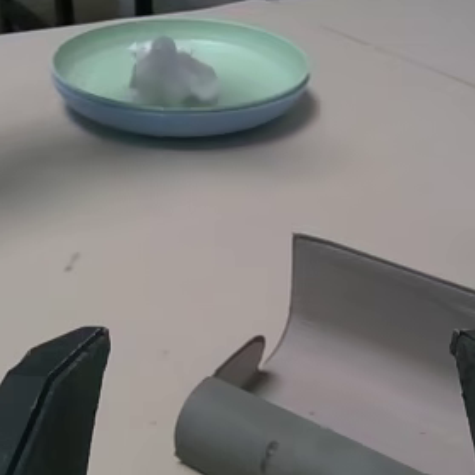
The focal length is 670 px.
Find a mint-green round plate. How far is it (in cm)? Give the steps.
Location: (261, 65)
Edge pixels: (53, 68), (309, 68)
Size in the image = 309 - 53 = 256 px
Actual size ≈ 18.4 cm
Distance from the camera = focal length * actual size / size in the image = 670 * 18.4 / 256 = 48.2 cm
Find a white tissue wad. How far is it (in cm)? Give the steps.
Location: (171, 77)
Edge pixels: (133, 71), (213, 71)
Size in the image = 213 - 133 = 80 px
Actual size ≈ 5.5 cm
Distance from the camera = focal length * actual size / size in the image = 670 * 5.5 / 80 = 46.1 cm
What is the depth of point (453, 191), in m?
0.399
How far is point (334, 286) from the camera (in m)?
0.260
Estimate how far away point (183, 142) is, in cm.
44.5
